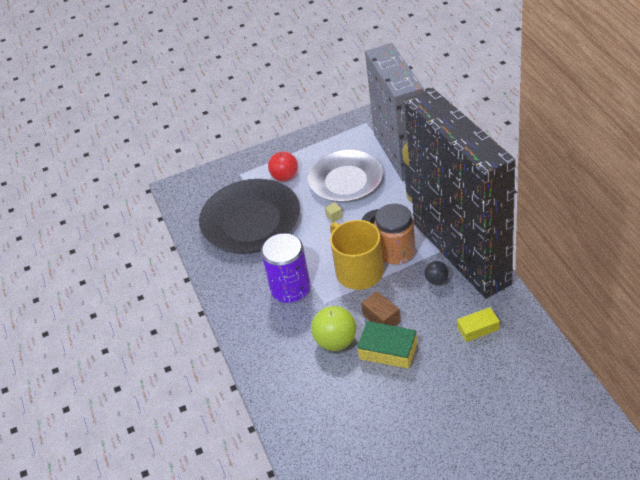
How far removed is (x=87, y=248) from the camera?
3.30 metres

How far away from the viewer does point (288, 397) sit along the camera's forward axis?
1.65 meters

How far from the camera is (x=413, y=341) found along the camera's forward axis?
1.66 m

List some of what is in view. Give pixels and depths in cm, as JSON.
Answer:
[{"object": "block", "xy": [333, 212], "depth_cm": 190.2}]

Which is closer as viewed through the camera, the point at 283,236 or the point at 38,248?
the point at 283,236

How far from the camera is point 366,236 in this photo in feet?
5.94

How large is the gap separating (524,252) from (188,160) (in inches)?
54.24

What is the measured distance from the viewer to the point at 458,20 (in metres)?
3.92

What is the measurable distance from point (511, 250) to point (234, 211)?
56.7 centimetres

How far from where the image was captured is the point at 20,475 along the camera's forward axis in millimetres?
2724

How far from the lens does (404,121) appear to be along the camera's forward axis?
1.87 metres

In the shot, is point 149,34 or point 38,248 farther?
point 149,34

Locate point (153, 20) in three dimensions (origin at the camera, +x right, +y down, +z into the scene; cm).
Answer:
(-69.6, -91.7, 418.7)

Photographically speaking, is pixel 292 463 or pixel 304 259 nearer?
pixel 292 463

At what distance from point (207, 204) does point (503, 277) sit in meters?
0.60

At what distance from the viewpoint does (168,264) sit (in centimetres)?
320.3

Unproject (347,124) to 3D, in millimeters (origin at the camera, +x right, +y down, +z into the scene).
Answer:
(58, -243, 2112)

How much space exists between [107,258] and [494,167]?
1.98 metres
